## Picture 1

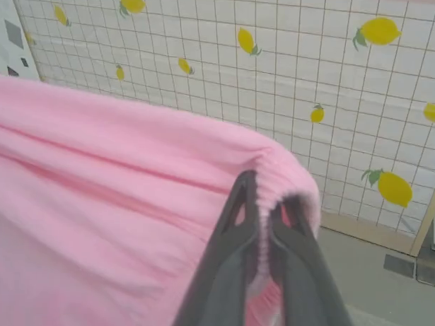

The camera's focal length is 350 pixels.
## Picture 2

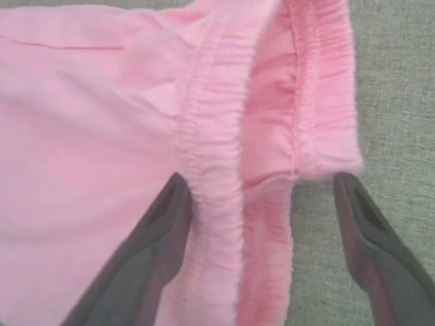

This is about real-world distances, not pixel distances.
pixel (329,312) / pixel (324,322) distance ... 0.004 m
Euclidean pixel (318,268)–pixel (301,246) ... 0.010 m
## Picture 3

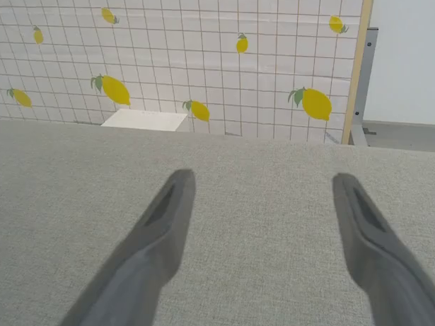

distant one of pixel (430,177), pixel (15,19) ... pixel (15,19)
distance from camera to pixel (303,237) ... 0.299 m
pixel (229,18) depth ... 0.760 m
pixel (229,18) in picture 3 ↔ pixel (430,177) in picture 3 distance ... 0.564 m
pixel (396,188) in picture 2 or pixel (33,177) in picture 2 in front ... pixel (396,188) in picture 2
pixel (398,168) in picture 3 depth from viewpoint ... 0.373 m
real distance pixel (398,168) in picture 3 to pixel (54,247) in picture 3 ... 0.347 m
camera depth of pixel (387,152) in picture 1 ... 0.657 m
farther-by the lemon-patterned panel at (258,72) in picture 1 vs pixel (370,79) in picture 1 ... 0.115 m
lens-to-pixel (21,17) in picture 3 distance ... 0.895 m
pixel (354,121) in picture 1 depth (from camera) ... 0.662 m
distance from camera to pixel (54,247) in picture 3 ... 0.294 m
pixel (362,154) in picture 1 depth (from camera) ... 0.690 m
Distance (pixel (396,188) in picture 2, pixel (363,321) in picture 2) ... 0.049 m
